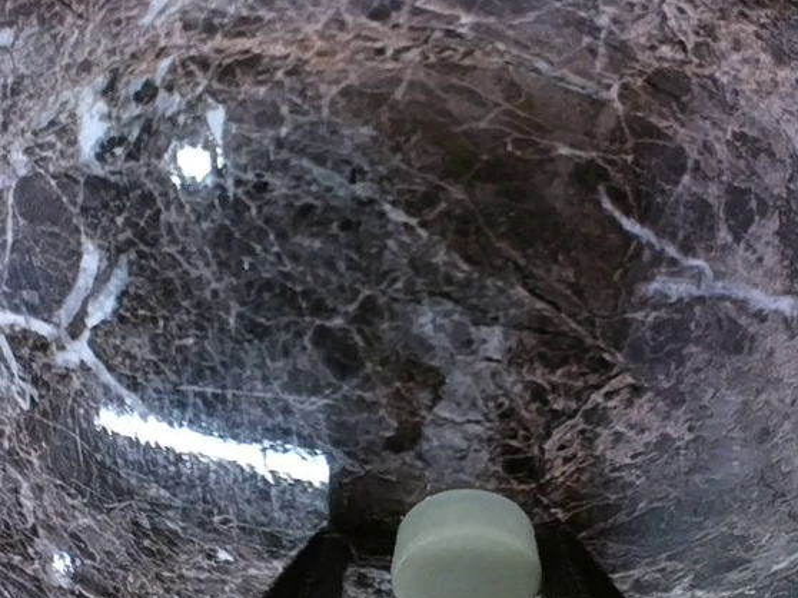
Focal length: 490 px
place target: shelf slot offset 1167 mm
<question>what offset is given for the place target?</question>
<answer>The place target's shelf slot offset is 1167 mm.</answer>
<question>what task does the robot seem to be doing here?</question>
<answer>Unclear, maybe holding or placing a pale round piece</answer>
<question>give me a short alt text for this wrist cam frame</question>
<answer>Pale round object near dark marbled stone surface</answer>
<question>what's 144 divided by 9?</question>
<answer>16</answer>
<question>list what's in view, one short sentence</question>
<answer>A pale greenish-white rounded piece, dark gripper parts at the bottom edge, and a shiny brown marbled surface with light reflections.</answer>
